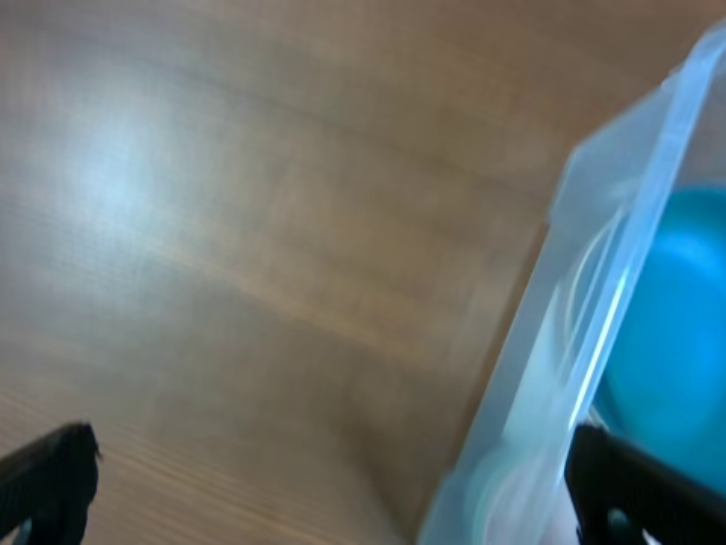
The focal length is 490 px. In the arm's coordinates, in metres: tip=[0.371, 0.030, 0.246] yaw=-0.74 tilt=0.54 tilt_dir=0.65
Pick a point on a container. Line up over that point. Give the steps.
Container: at (719, 130)
Going straight down, the gripper lands at: (295, 347)
Error right in the picture ≈ 0.266 m
Error up in the picture ≈ 0.143 m
Picture right, in the arm's axes = (cos(yaw), sin(yaw)) = (cos(-0.74), sin(-0.74)) = (0.738, -0.674)
Picture up, in the arm's axes = (-sin(yaw), cos(yaw)) = (0.674, 0.738)
Move = error right × picture right + error up × picture up = 0.266 × (0.738, -0.674) + 0.143 × (0.674, 0.738) = (0.293, -0.074) m
Goal = tip + move = (0.371, 0.030) + (0.293, -0.074) = (0.664, -0.044) m
Distance to move = √(0.293² + (-0.074)²) = 0.302 m
Lined up before the move (within 0.02 m)? 0.302 ≥ 0.02, so no
